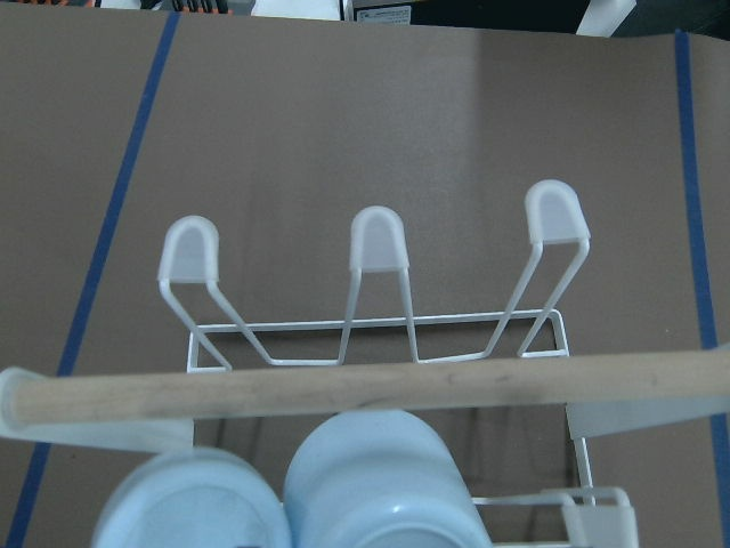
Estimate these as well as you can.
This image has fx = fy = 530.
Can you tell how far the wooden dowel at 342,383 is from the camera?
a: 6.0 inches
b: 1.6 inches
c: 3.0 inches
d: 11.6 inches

a

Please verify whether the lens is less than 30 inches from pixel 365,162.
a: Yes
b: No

a

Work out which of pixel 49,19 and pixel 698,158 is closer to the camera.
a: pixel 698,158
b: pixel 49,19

a

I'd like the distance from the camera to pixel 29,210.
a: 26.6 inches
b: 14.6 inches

b

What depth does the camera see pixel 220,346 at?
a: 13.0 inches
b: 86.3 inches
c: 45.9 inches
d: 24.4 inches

a

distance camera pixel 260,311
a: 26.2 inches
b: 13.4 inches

b

